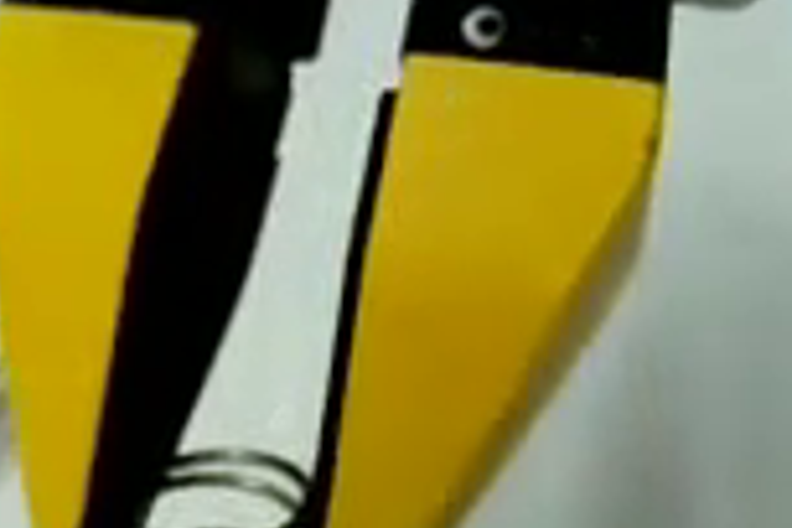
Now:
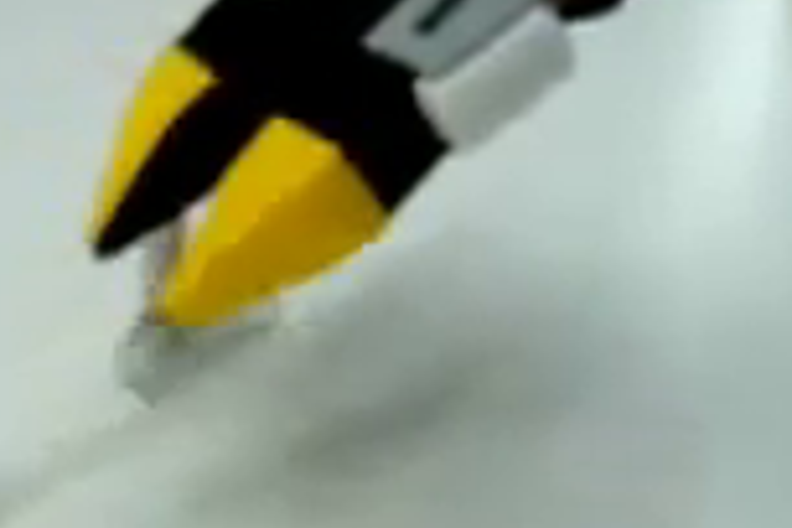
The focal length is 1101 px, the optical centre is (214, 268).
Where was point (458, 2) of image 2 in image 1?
moved
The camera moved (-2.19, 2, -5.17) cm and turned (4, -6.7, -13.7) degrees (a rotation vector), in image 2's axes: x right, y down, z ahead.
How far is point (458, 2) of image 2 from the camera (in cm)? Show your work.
Match in image 1: it moved, so can't triangulate
Depth by eye ≈ 21.1 cm
